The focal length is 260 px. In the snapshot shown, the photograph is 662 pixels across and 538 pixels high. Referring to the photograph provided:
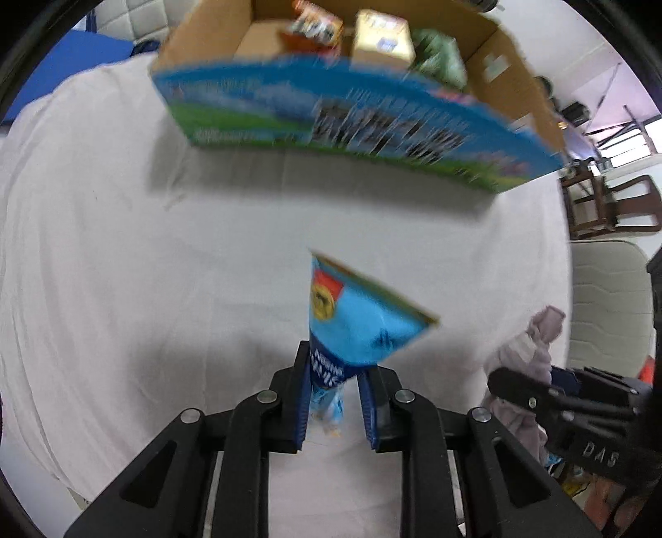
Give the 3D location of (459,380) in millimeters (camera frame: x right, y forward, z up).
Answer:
(125, 212, -97)

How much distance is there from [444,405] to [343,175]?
0.23 meters

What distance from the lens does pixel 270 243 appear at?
18.9 cm

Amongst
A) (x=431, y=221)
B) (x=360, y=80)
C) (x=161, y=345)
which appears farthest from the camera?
(x=431, y=221)

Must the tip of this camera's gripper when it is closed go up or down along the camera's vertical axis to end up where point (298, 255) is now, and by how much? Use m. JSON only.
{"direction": "up", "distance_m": 0.054}

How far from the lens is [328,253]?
0.20 metres

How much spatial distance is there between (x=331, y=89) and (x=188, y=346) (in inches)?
8.21

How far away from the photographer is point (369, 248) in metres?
0.20

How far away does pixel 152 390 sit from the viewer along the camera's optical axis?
16.3cm

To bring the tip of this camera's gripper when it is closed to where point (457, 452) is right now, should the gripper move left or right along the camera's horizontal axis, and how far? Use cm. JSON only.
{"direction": "right", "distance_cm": 4.0}

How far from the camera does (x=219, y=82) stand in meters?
0.11

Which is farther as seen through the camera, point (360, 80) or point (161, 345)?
point (161, 345)

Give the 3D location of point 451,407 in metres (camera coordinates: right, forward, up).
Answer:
(0.118, 0.209, -0.124)

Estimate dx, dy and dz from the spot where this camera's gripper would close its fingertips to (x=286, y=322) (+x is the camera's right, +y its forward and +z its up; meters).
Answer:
(-0.034, 0.057, 0.004)

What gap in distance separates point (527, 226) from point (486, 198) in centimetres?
7.9

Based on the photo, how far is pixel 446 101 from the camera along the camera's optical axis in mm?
116

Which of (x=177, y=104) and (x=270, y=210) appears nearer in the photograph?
(x=177, y=104)

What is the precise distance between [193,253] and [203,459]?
0.535 feet

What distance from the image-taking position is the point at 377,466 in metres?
0.19

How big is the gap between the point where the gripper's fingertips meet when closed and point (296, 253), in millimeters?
88

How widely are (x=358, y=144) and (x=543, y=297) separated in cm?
29.1

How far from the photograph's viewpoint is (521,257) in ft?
0.78

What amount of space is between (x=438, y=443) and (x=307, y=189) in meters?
0.19

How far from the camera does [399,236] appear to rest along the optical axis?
0.21 metres

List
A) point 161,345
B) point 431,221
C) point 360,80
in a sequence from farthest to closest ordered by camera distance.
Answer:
point 431,221 > point 161,345 > point 360,80

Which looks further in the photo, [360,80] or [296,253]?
[296,253]

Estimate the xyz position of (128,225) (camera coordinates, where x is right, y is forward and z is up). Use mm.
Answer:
(-182, 168, 50)
